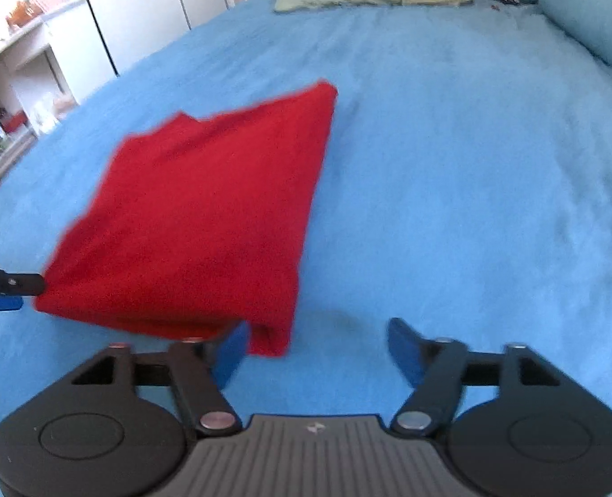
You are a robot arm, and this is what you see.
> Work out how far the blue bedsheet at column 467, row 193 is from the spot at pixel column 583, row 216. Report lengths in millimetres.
102 millimetres
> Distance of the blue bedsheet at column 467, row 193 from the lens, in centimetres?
22.9 centimetres
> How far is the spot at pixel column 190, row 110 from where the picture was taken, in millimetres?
441 millimetres
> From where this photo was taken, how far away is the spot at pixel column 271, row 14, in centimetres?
96.0 centimetres
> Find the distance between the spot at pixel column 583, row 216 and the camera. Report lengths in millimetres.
191 millimetres
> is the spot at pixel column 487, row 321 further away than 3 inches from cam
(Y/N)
Y
